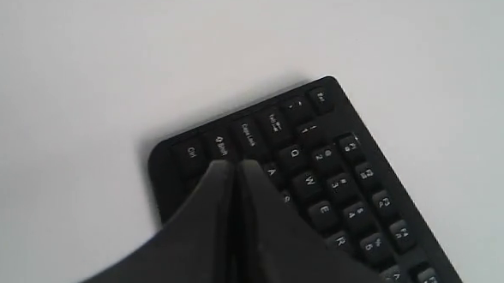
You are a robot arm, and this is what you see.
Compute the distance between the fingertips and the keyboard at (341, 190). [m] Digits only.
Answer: 0.153
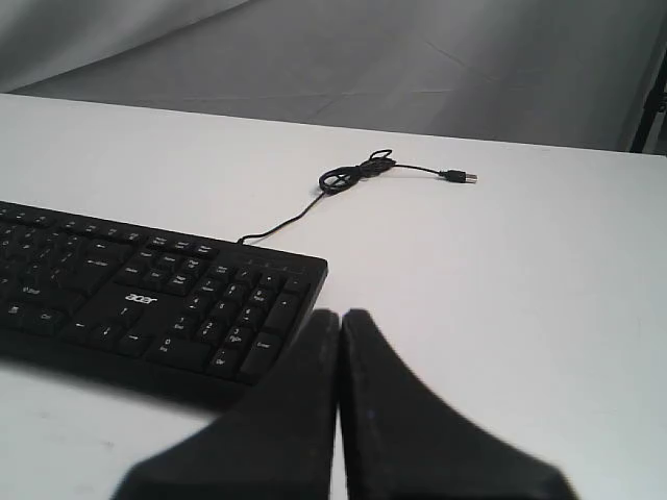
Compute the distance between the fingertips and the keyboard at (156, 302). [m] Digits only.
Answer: 0.265
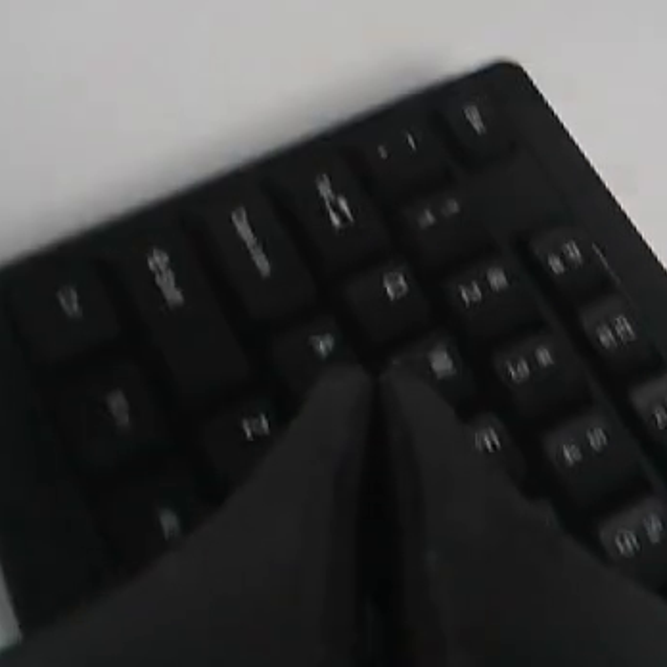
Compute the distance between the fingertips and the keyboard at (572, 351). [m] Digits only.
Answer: 0.083
